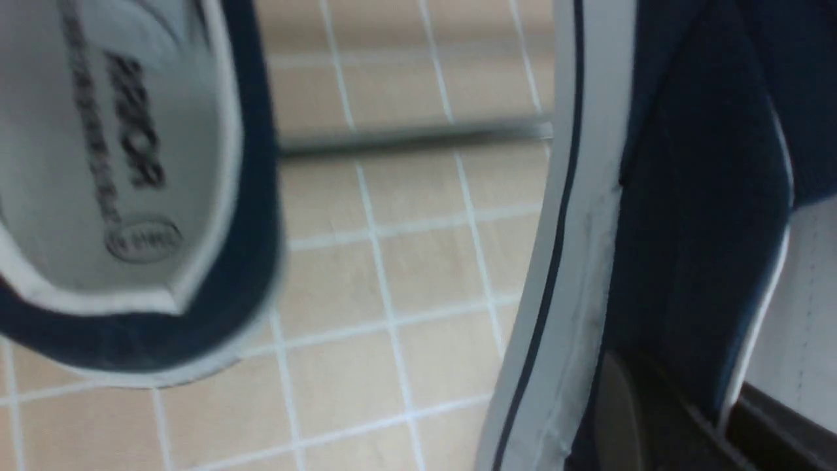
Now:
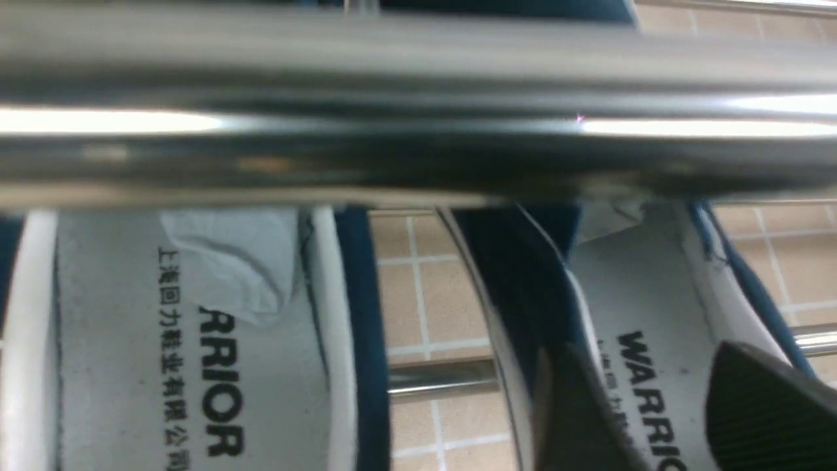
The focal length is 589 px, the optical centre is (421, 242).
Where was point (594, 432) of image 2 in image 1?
on the gripper
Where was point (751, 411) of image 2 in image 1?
on the gripper
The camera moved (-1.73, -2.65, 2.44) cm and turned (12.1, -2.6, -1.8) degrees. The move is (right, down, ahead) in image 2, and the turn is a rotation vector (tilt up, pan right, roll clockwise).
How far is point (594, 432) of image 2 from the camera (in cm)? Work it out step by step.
Same point in image 1: it moves with the camera, so can't triangulate
Depth by eye ≈ 8.7 cm
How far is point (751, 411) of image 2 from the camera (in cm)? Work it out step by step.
Same point in image 1: it moves with the camera, so can't triangulate
Depth by eye ≈ 10.2 cm
